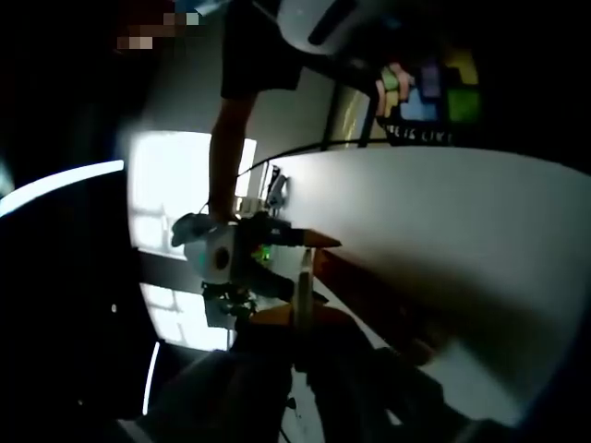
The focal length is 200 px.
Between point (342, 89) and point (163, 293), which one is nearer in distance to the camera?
point (342, 89)

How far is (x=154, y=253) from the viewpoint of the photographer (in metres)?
2.15

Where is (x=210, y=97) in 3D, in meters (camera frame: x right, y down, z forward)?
(-1.086, -1.417, 1.772)

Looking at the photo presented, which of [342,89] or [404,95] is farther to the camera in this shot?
[342,89]

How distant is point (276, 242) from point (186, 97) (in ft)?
8.12

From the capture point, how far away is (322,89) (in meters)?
2.08

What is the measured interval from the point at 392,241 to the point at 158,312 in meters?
3.81

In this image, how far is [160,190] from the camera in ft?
6.43

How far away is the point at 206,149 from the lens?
198.8 centimetres

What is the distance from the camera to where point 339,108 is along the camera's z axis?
6.732 ft

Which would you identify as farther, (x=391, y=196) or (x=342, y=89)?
(x=342, y=89)

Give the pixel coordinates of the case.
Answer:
[302,277]

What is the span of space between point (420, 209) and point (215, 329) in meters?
3.66

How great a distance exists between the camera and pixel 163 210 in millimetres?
2055

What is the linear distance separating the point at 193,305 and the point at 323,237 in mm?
3204

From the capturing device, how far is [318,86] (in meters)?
2.05

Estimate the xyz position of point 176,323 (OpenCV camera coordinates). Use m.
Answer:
(-2.251, 1.909, 2.543)

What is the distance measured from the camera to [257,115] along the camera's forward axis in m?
2.02
